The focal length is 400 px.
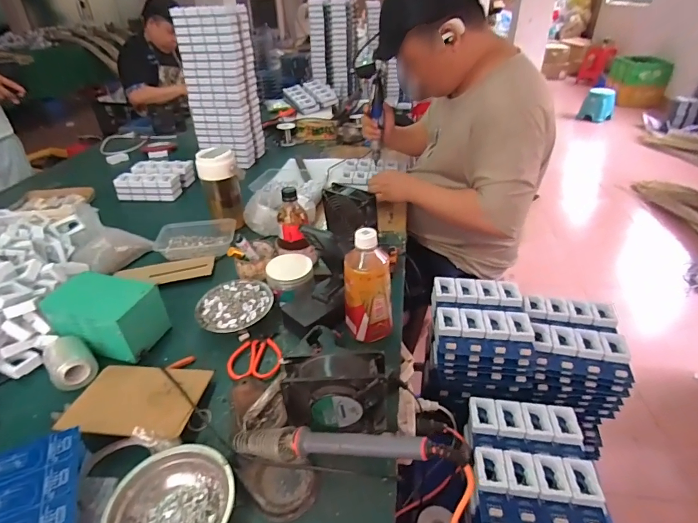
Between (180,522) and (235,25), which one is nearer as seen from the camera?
(180,522)

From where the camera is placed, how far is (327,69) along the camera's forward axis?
183.0 cm

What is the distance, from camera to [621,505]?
1.288m

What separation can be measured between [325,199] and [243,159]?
59.2cm

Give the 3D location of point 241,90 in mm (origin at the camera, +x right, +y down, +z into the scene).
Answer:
(-337, -535, 1239)

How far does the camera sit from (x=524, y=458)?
58.9 cm

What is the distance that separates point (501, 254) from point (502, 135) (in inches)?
16.57

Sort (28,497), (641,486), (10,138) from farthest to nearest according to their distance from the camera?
(10,138) > (641,486) > (28,497)

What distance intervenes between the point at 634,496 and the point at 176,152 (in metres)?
1.994

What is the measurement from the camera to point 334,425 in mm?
480

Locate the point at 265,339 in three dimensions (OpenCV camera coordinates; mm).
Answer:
(-137, 129, 652)

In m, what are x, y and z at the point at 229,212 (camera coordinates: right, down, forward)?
(-0.291, -0.119, 0.964)

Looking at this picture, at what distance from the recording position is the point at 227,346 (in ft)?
2.196

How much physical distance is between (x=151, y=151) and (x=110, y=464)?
133.4 centimetres

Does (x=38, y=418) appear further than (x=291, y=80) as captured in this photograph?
No

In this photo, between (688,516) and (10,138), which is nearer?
(688,516)

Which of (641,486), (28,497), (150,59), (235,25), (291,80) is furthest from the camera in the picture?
(291,80)

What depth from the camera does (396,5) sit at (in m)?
0.888

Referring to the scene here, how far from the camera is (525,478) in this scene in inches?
22.70

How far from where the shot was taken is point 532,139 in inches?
32.91

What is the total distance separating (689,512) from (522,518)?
1206mm

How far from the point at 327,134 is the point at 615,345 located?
1233mm

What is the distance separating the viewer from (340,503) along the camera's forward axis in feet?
1.454
